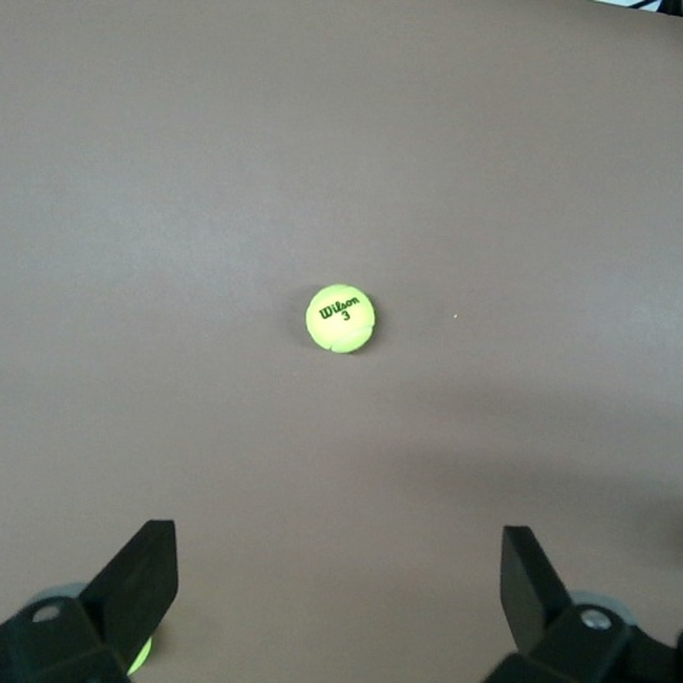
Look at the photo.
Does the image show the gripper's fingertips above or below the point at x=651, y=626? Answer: Above
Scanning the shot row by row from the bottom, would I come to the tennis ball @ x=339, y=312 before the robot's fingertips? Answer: No
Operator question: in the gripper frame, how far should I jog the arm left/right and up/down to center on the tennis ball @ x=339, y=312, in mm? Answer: Left 24 mm, up 64 mm
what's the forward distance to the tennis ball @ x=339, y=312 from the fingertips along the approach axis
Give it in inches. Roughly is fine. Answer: 15 in
